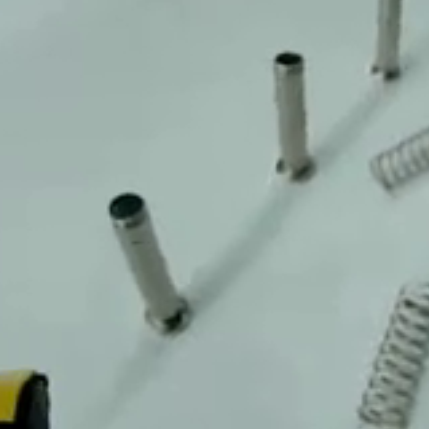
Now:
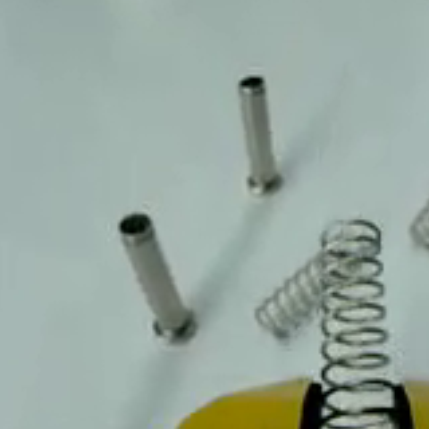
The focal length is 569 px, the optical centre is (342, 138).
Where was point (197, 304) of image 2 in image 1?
[318, 153]
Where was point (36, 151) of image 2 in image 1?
[175, 27]
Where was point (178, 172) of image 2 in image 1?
[308, 55]
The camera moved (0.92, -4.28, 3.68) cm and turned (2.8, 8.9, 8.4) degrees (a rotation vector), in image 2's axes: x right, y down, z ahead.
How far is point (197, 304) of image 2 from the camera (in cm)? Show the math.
In image 1: (318, 153)
Lens distortion: too large to triangulate
Depth ≈ 21.7 cm
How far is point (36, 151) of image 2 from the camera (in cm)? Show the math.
In image 1: (175, 27)
Lens distortion: too large to triangulate
Depth ≈ 29.9 cm
